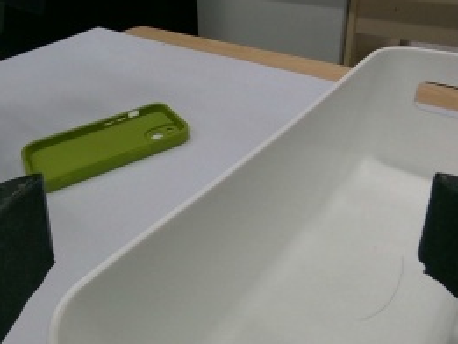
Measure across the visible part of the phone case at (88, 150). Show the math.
Actual size ≈ 15.2 cm
Edge pixels: (27, 171), (182, 119)
Size in the image = √((182 - 27)² + (171 - 119)²) = 163 px
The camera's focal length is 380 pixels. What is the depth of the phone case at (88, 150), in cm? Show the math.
Depth = focal length × actual size / size in the image = 380 × 15.2 / 163 = 35.4 cm
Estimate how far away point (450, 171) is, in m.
0.273
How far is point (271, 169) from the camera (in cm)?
19.2
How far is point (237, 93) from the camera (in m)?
0.442
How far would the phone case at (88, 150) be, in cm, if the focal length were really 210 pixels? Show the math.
Depth = focal length × actual size / size in the image = 210 × 15.2 / 163 = 19.6 cm
